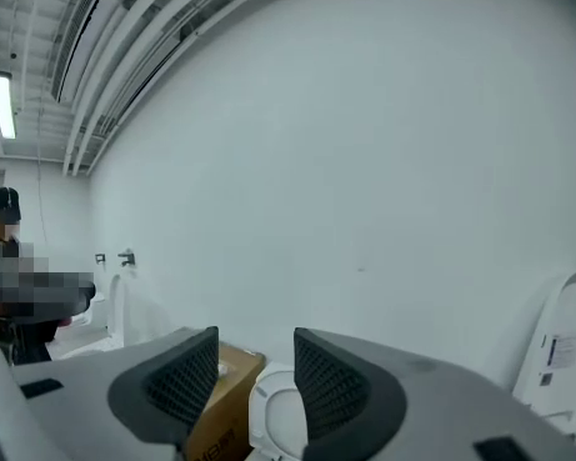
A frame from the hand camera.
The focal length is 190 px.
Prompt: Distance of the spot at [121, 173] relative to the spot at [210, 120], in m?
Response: about 1.399 metres

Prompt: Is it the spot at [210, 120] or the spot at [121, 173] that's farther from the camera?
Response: the spot at [121, 173]

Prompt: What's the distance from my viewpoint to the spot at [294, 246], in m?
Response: about 0.687 metres

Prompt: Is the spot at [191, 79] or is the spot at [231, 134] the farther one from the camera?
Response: the spot at [191, 79]

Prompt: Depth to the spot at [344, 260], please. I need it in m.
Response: about 0.614 metres

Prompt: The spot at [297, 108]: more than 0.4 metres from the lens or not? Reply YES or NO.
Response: YES

